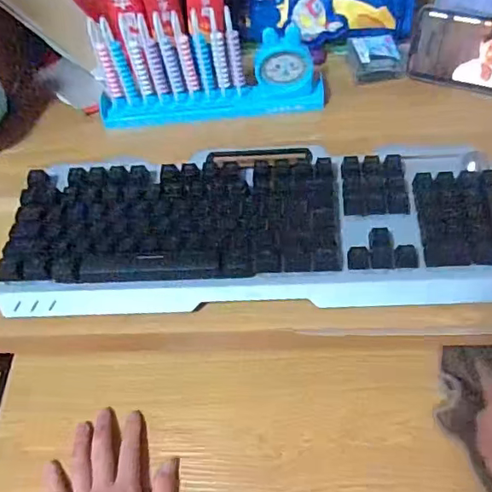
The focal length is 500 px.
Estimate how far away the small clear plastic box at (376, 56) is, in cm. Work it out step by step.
Opposite edges: (348, 57), (406, 57)
Real size ≈ 6.7 cm
Apparent size = 406 − 348 = 58 px
Depth = focal length × real size / apparent size = 500 × 6.7 / 58 = 57.8 cm
